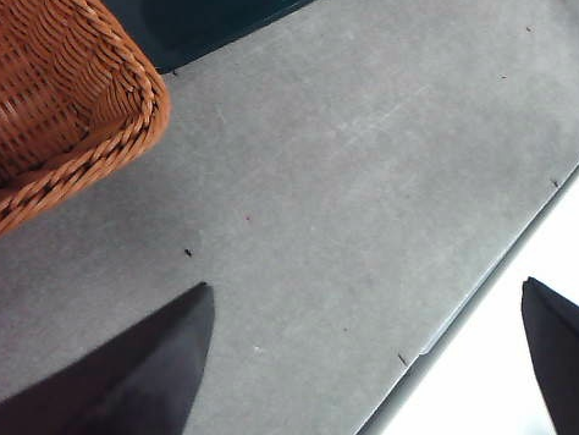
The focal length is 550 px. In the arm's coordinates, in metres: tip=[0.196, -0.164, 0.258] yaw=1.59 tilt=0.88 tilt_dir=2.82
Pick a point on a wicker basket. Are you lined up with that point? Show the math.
Wicker basket: pixel (80, 103)
Where the gripper would land, going straight down: (217, 383)
Offset right in the picture: about -0.101 m
Offset up in the picture: about 0.148 m
Picture right, in the arm's axes = (cos(yaw), sin(yaw)) = (cos(1.59), sin(1.59)) = (-0.019, 1.000)
Picture up, in the arm's axes = (-sin(yaw), cos(yaw)) = (-1.000, -0.019)
Move = offset right * picture right + offset up * picture up = -0.101 * (-0.019, 1.000) + 0.148 * (-1.000, -0.019) = (-0.146, -0.104) m
Goal = tip + move = (0.196, -0.164) + (-0.146, -0.104) = (0.050, -0.268) m
Length of the move = sqrt((-0.146)^2 + (-0.104)^2) = 0.179 m
Lined up (within 0.02 m)? 0.179 >= 0.02, so no
